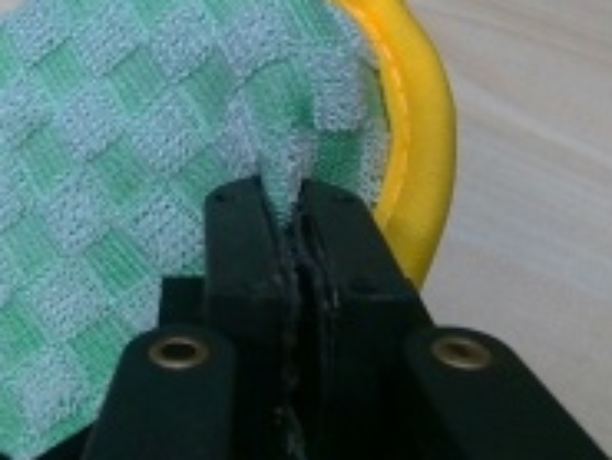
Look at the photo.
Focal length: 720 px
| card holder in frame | no |
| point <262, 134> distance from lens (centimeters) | 10.4 |
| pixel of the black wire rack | not in the image |
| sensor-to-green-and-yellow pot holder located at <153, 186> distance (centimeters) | 10.6 |
